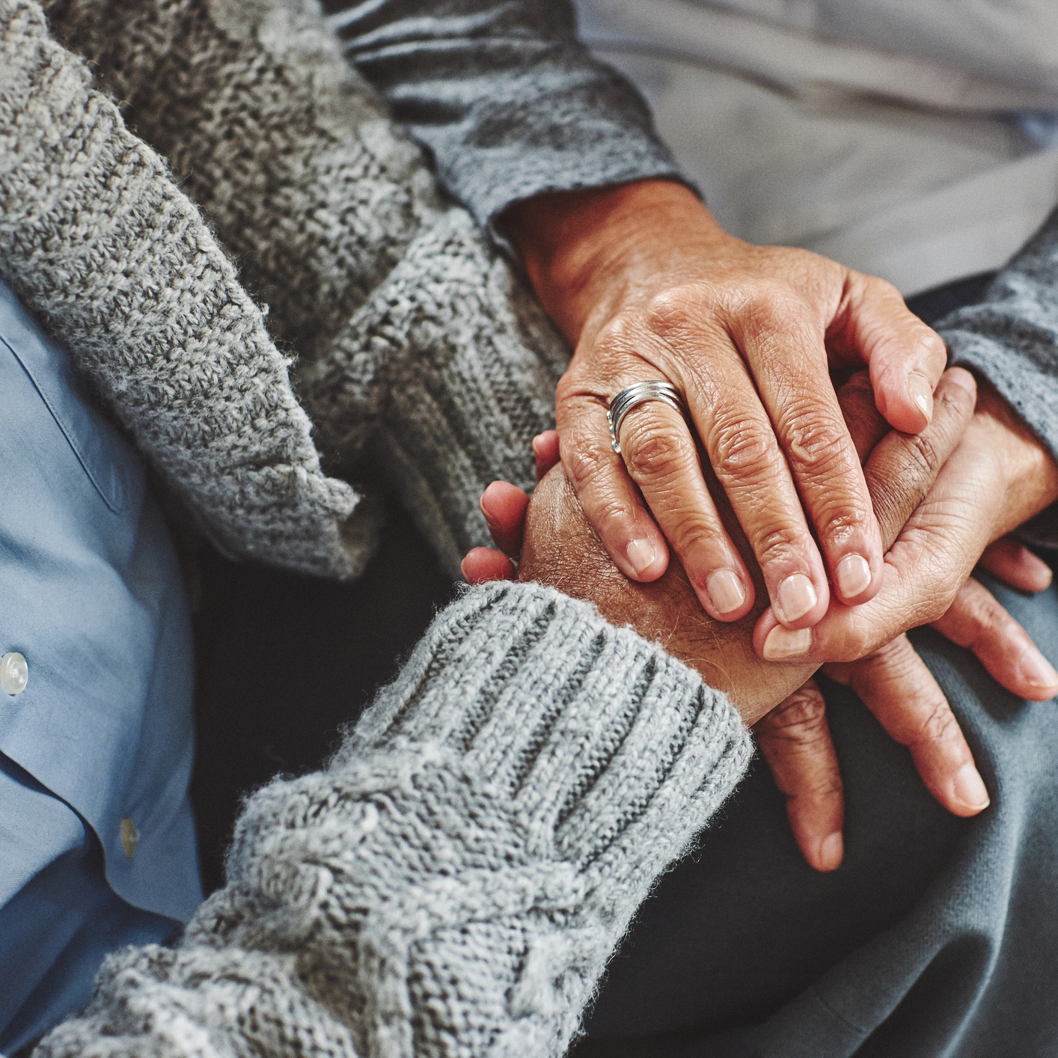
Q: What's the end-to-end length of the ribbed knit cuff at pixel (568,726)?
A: around 0.095 m
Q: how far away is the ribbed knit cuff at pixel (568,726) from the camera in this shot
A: around 0.333 m
